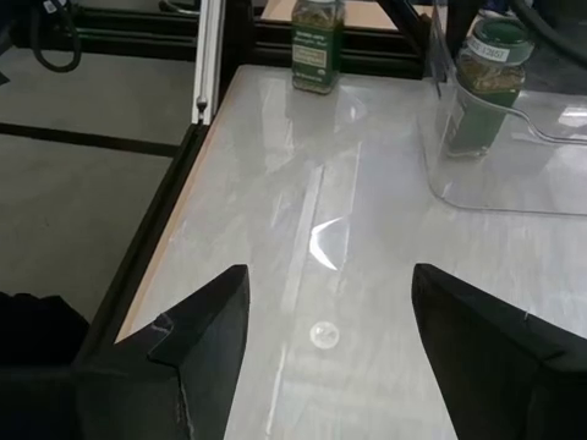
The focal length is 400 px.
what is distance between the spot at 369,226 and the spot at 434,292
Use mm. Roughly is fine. 227
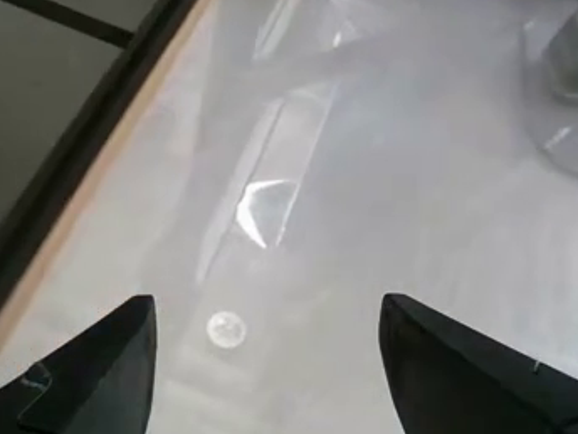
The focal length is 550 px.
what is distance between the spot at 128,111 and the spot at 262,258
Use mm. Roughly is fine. 104
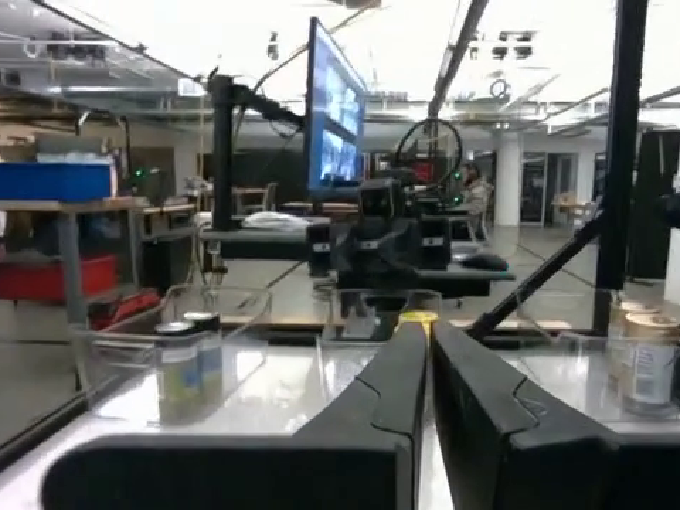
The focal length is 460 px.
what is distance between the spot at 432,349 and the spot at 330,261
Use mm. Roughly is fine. 488
